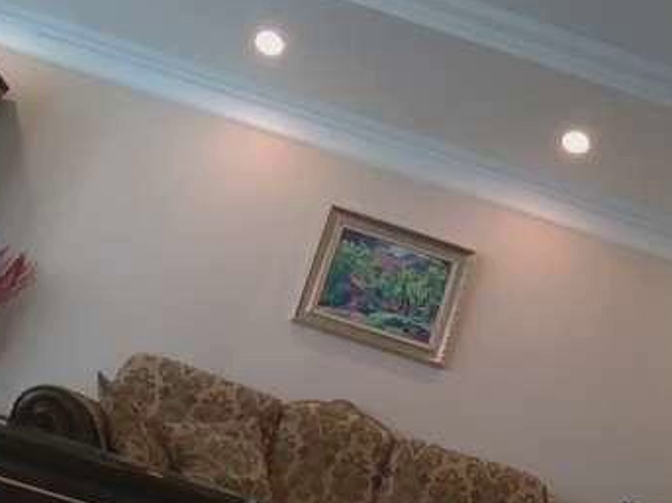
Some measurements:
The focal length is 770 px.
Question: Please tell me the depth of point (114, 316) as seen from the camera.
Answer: 12.3 feet.

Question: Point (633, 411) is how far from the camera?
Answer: 12.0 feet.

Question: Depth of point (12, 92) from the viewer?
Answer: 13.5 feet.

